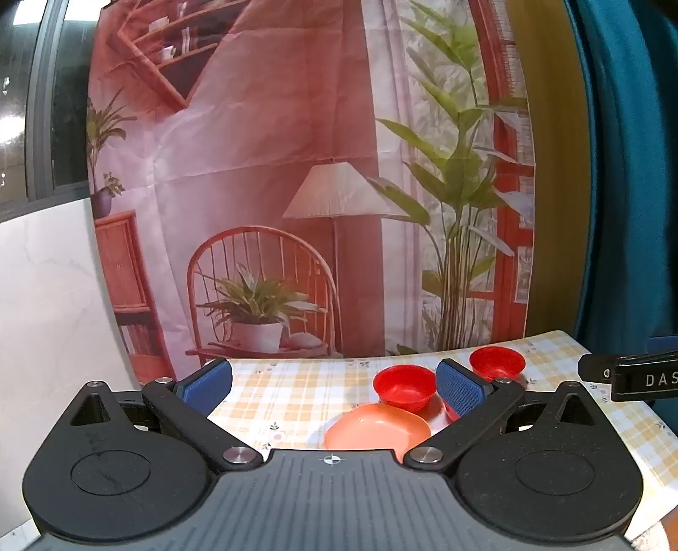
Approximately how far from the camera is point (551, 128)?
606 millimetres

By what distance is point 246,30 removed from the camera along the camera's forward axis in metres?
0.581

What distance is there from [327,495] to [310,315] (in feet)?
2.529

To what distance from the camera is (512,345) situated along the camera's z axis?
2.311 ft

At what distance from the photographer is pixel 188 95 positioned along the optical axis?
2.143ft

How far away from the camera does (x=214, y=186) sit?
731 millimetres

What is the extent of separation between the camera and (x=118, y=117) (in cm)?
67.6

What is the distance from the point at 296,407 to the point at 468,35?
0.942 metres

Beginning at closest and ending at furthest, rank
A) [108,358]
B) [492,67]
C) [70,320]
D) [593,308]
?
[492,67] → [593,308] → [70,320] → [108,358]

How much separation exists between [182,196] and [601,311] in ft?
3.738

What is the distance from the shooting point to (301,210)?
73.0 cm

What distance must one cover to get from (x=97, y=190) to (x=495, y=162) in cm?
112.2

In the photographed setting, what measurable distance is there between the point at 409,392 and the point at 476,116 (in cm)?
63.6

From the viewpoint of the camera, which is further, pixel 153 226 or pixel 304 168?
pixel 153 226

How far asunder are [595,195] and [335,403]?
2.971 feet

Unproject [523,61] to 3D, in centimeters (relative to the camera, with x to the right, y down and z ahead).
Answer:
(49.8, -58.1, 54.9)

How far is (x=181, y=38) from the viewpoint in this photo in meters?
0.591

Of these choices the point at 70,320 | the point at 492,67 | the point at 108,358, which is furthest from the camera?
the point at 108,358

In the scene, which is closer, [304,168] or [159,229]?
[304,168]

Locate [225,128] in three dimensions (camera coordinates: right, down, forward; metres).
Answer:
(-0.263, -0.388, 0.680)

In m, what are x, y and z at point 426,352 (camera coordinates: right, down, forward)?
(0.256, 0.180, 0.823)

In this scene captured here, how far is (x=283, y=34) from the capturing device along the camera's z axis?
1.920 feet
